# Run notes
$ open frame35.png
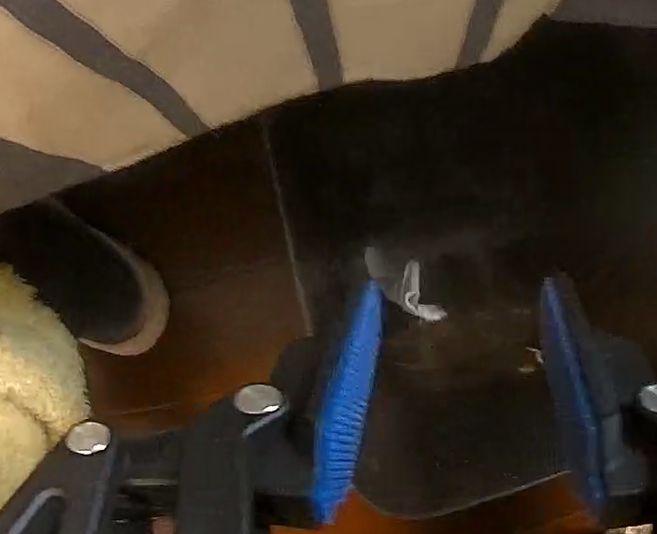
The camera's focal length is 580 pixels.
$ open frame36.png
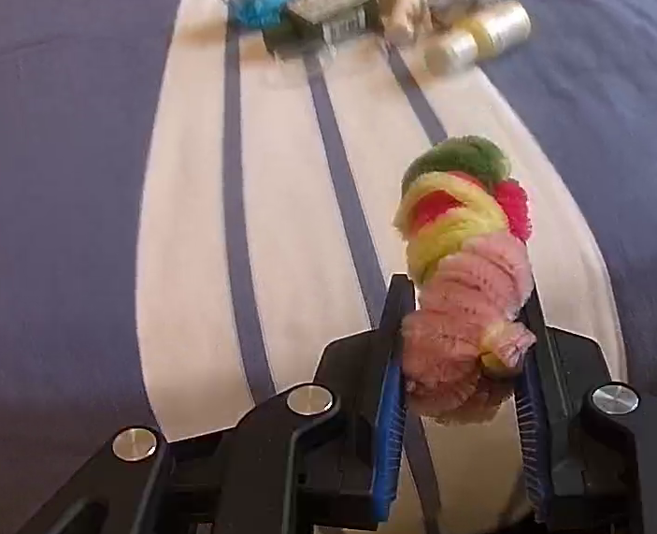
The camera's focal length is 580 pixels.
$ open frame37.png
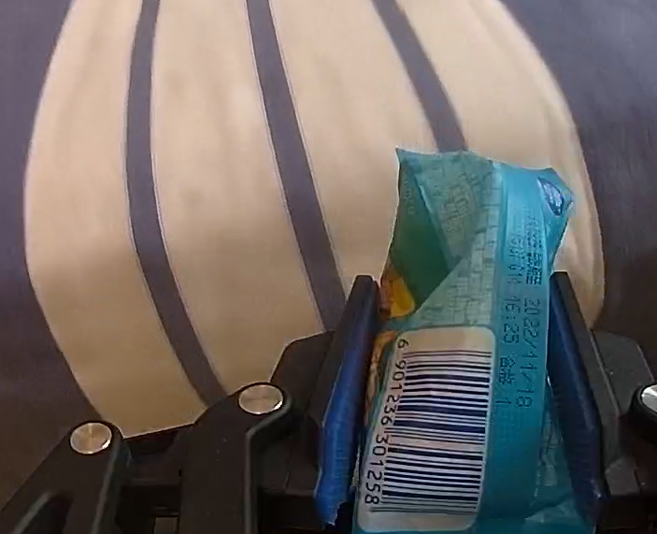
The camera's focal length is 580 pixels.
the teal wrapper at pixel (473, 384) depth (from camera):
86 millimetres.
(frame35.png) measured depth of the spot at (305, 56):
168 millimetres.
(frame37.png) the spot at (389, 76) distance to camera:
195 millimetres.
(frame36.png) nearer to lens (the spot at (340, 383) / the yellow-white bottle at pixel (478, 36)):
The spot at (340, 383).
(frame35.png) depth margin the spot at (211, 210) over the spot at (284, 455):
355 millimetres.
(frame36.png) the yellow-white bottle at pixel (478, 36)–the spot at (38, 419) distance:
316 millimetres.
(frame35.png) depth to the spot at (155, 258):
439 millimetres.
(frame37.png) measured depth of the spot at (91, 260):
180 millimetres.
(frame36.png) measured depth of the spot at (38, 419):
222 millimetres.
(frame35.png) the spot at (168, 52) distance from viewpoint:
137 millimetres.
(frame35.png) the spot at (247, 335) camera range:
435 millimetres.
